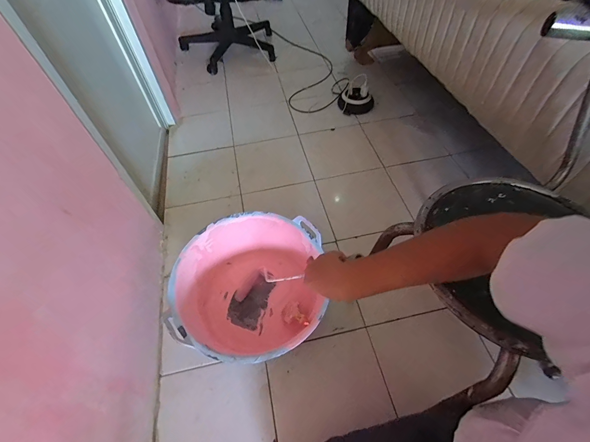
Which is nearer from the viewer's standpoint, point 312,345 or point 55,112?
point 55,112

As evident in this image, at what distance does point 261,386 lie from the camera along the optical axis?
77.7 cm

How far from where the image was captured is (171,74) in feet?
6.038

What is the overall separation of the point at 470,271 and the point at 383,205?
825 millimetres

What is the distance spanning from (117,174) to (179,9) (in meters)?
2.010

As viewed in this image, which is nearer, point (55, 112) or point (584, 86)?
point (584, 86)

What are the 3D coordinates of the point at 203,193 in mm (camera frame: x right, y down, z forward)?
(-378, -115, 1218)

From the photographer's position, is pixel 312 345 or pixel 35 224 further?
pixel 312 345

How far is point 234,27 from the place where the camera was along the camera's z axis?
78.73 inches

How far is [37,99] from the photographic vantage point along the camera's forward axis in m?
0.567

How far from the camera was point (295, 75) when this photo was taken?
175.9 centimetres

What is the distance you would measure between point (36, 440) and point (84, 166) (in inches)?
20.44

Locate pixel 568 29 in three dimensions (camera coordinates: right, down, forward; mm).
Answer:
(406, -285, 438)

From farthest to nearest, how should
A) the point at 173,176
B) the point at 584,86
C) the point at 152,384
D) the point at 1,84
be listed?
1. the point at 173,176
2. the point at 152,384
3. the point at 584,86
4. the point at 1,84

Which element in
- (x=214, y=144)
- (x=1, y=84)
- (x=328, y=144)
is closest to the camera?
(x=1, y=84)

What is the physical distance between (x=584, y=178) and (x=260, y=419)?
0.912 meters

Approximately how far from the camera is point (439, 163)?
4.143 feet

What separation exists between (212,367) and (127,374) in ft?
0.694

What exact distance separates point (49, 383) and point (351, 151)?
50.52 inches

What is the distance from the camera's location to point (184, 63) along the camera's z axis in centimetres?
180.0

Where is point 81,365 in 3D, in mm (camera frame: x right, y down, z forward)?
(-382, 258, 527)

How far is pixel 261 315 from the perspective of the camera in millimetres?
895

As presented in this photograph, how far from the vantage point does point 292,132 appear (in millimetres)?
1466
